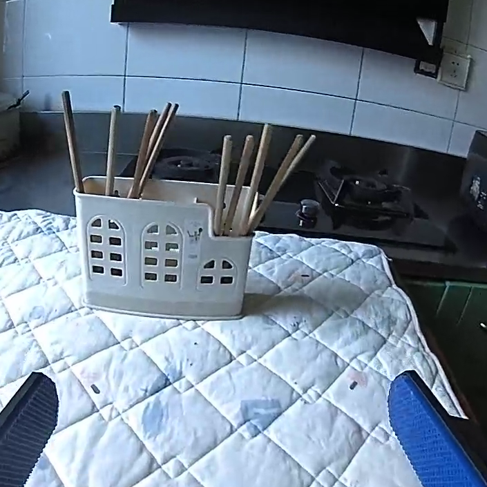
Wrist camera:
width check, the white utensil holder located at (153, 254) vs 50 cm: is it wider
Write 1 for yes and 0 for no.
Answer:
0
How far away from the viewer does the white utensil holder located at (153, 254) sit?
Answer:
It's roughly 46.1 cm from the lens.
